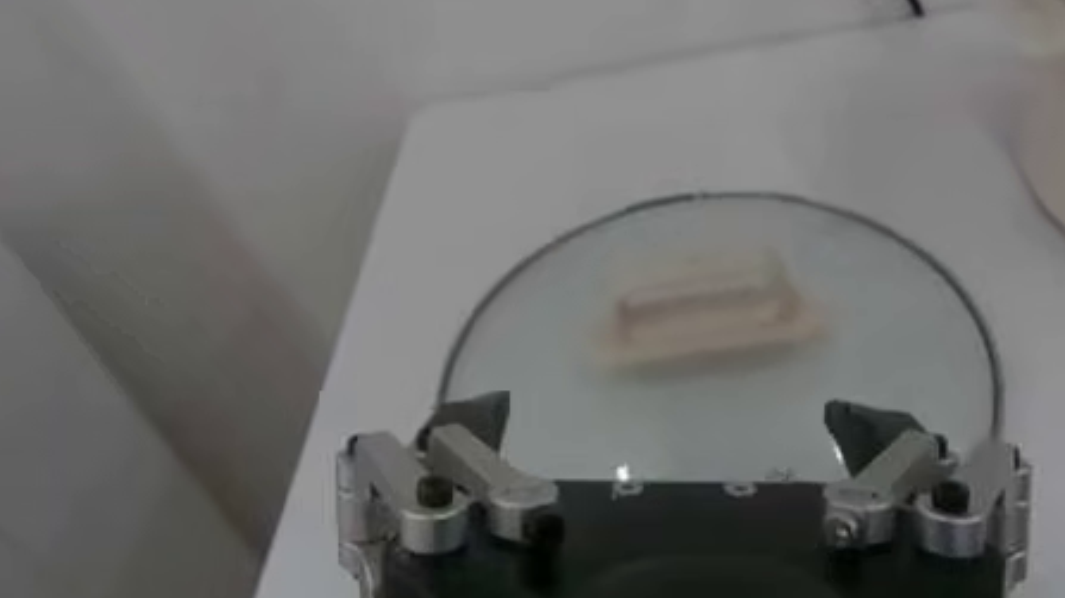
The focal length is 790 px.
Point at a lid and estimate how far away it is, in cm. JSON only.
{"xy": [715, 310], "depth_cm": 38.3}
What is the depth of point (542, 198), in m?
0.552
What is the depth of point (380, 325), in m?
0.477
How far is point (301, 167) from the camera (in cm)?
71.7
